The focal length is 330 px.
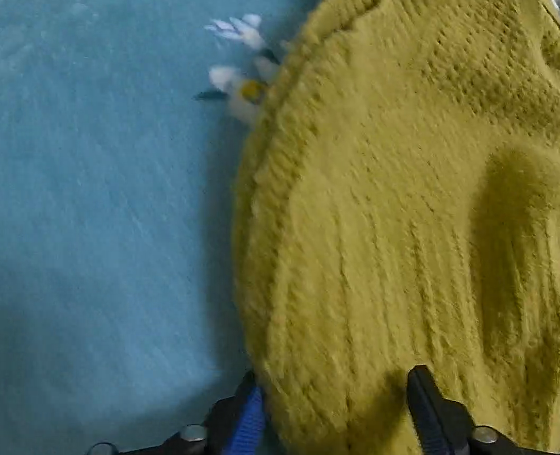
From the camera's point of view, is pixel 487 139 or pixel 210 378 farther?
pixel 487 139

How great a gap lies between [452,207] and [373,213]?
53 millimetres

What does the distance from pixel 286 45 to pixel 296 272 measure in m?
0.14

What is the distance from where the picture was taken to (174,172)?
134 mm

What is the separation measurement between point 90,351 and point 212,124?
0.11m

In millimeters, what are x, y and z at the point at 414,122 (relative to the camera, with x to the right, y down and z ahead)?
(64, -55, 148)

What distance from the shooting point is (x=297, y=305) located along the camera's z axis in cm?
10.5

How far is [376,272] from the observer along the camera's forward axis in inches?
4.72

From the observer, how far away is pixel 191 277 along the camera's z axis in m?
0.13

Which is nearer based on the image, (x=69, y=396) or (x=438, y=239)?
(x=69, y=396)

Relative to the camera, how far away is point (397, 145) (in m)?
0.14

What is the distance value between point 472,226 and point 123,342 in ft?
0.57

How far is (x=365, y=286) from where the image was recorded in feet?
0.38

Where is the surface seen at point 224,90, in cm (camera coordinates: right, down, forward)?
(-2.9, -6.7, 15.0)

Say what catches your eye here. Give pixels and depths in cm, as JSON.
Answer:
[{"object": "olive-green knitted sweater", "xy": [417, 208], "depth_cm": 14.0}]

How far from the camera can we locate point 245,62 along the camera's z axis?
15.8cm

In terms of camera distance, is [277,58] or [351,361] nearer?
[351,361]

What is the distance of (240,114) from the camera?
150mm
